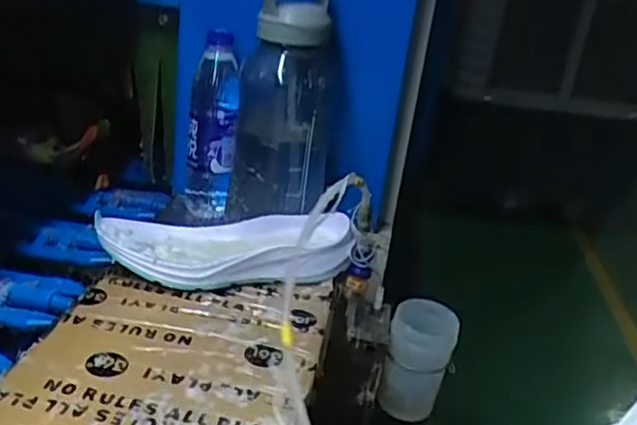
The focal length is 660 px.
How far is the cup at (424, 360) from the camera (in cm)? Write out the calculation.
Edge pixels: (434, 301), (395, 419)
Physical size ≈ 14.8 cm
Size in the image = √((434 − 395)² + (419 − 301)²) = 124 px
Depth = focal length × physical size / size in the image = 660 × 14.8 / 124 = 78.8 cm
